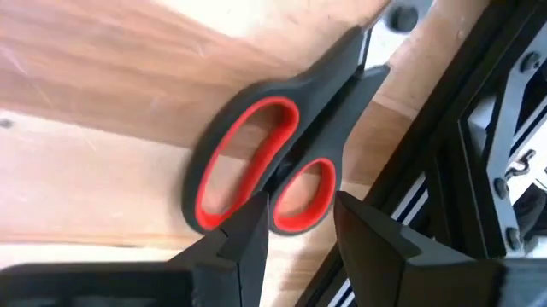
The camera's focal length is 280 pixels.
Looking at the picture, are the fingertips to the right or to the left of the red-and-black scissors @ <266, 162>? right
I need the red-and-black scissors @ <266, 162> at the black frame rail @ <444, 128>. Do I move it left or right in the picture? right
Approaching the black frame rail @ <444, 128>: gripper up or down in frame? up
Does moving the gripper forward 20 mm result in the fingertips stopping short of the black frame rail @ <444, 128>? yes
